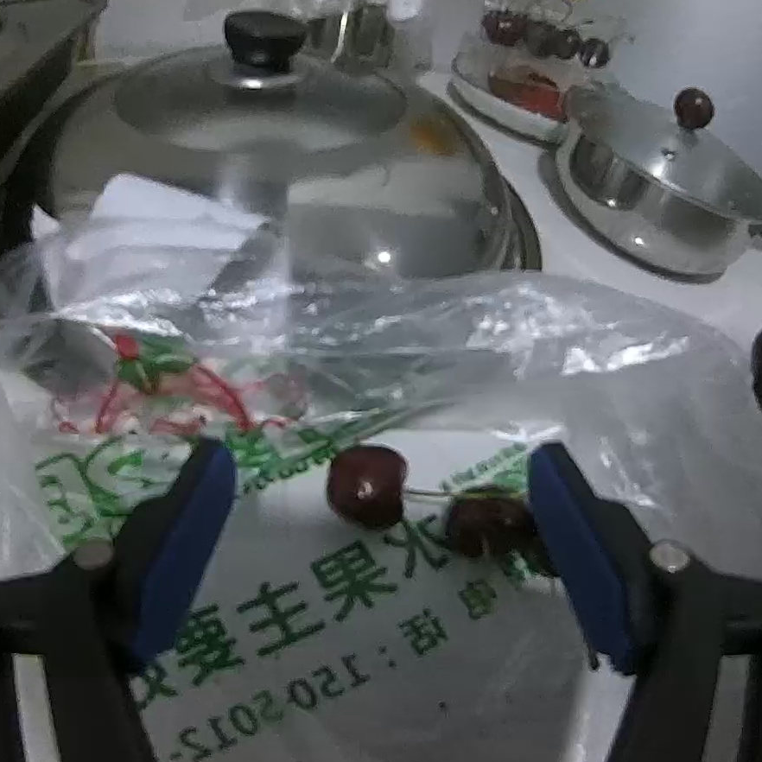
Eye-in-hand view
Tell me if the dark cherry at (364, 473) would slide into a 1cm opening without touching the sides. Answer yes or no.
no
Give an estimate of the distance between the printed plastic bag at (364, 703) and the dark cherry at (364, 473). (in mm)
74mm
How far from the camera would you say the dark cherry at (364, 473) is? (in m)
0.163m
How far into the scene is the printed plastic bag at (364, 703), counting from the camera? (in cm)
12.6cm
